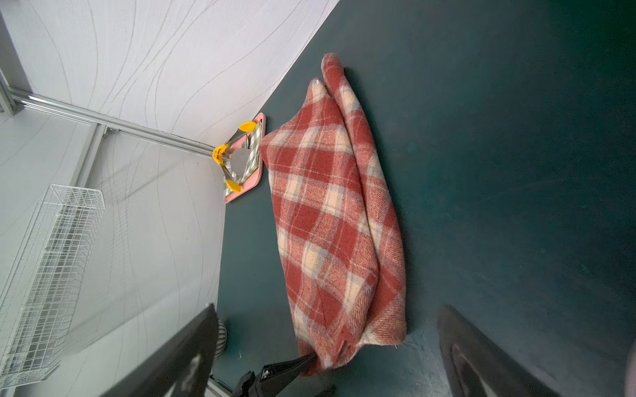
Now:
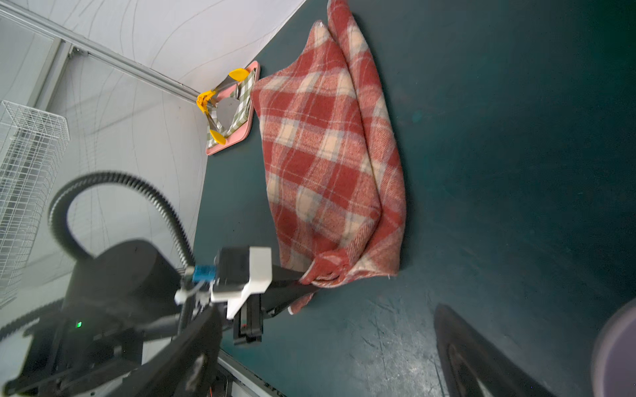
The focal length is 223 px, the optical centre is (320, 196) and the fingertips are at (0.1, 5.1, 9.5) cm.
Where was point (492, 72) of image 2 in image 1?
[475, 98]
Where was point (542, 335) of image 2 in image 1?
[576, 363]
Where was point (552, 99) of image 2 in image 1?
[536, 116]
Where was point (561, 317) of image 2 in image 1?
[593, 342]
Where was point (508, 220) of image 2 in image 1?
[516, 241]
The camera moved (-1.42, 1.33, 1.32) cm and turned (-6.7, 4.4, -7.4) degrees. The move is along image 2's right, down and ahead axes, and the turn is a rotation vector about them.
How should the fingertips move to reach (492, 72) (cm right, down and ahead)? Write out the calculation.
Same point in image 1: (475, 98)
Lens distortion: small, but non-square pixels can throw off triangulation
Estimated depth ≈ 21.6 cm
Right of the camera ≈ 16.8 cm
Down from the camera ≈ -11.2 cm
From the fingertips = (right, down, depth) - fingertips = (16.8, -11.2, 21.6) - (0.1, 5.1, 9.5) = (16.7, -16.3, 12.1) cm
Would closing now pinch that exact spot? no
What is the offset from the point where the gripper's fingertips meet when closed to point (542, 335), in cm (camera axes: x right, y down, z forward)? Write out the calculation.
Same point in image 1: (576, 363)
Lens distortion: small, but non-square pixels can throw off triangulation
Estimated depth ≈ 16.1 cm
Right of the camera ≈ 16.1 cm
Down from the camera ≈ 9.4 cm
From the fingertips = (right, down, depth) - fingertips = (16.1, 9.4, 16.1) - (0.1, 5.1, 9.5) = (16.0, 4.3, 6.6) cm
Would closing now pinch that exact spot? no
